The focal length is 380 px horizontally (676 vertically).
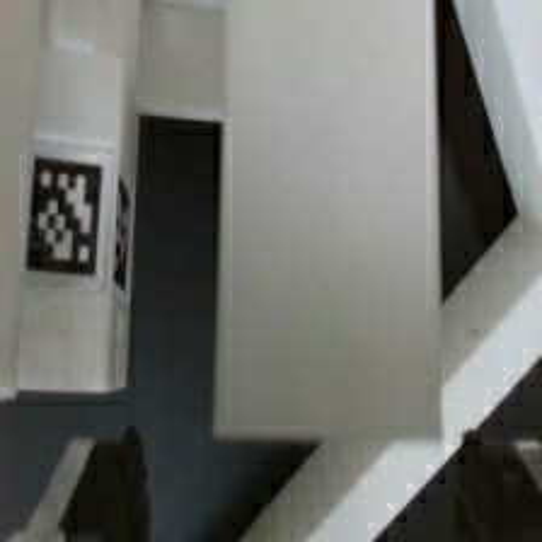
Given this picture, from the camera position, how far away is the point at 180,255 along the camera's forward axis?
180mm

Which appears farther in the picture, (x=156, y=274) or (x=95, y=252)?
(x=156, y=274)

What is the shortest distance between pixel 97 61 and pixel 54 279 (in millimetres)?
42

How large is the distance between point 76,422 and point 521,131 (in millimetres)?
217

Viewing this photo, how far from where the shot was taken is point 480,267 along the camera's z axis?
0.184 m

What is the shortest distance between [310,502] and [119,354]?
0.334 ft

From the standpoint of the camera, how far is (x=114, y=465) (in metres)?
0.075

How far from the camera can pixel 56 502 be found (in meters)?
0.069

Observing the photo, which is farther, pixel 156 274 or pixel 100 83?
pixel 156 274

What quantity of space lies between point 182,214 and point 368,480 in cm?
10.9

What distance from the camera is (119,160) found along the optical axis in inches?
4.93

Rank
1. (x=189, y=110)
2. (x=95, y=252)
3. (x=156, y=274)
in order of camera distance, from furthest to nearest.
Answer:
(x=156, y=274)
(x=189, y=110)
(x=95, y=252)

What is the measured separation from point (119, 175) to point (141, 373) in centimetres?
8.2

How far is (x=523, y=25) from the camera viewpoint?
0.139 meters

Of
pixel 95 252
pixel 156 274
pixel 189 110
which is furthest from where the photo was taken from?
pixel 156 274

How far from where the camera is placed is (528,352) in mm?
164

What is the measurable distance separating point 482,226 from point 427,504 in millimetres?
92

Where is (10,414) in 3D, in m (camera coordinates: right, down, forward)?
(-0.132, 0.042, 0.191)

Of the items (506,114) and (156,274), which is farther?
(156,274)

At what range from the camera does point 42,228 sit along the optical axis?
119mm

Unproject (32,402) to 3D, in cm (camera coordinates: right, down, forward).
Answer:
(-12.0, 3.8, 19.0)

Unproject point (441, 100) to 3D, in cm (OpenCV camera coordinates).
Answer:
(7.5, -4.2, 17.2)

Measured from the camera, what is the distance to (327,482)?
18.7 cm
